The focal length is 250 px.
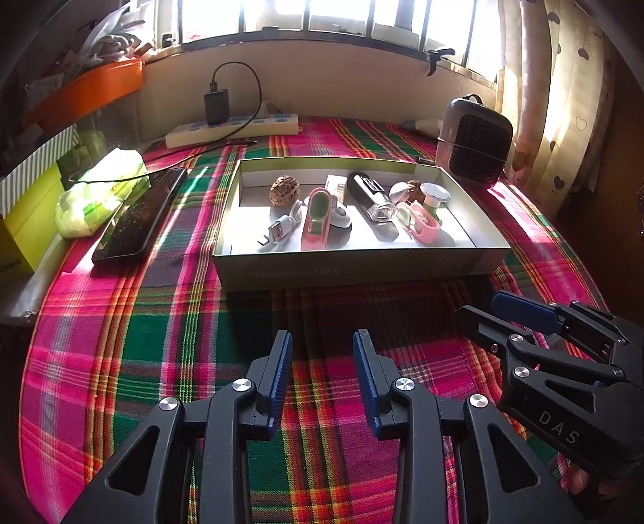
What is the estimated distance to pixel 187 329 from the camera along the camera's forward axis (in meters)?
0.147

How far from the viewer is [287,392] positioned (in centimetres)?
12.8

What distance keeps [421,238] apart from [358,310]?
0.334 feet

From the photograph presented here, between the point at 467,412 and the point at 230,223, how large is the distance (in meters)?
0.196

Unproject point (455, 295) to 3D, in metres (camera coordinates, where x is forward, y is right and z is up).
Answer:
(0.183, 0.110, -0.017)

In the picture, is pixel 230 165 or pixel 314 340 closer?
pixel 314 340

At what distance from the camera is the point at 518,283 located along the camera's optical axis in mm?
198

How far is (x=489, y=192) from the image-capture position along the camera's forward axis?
13.13 inches

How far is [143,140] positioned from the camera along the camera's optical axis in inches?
16.11

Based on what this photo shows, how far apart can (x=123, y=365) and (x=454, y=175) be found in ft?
1.434

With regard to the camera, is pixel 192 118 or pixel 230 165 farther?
pixel 192 118

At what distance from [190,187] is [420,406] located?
308 millimetres

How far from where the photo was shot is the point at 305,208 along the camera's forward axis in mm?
233

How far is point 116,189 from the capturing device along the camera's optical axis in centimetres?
21.5

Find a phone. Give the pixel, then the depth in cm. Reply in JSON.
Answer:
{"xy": [139, 218], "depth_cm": 20.3}

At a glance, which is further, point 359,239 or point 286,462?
point 359,239

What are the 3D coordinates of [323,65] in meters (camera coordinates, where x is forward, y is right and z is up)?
(0.401, 0.005, 0.453)

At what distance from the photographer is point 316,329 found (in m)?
0.157
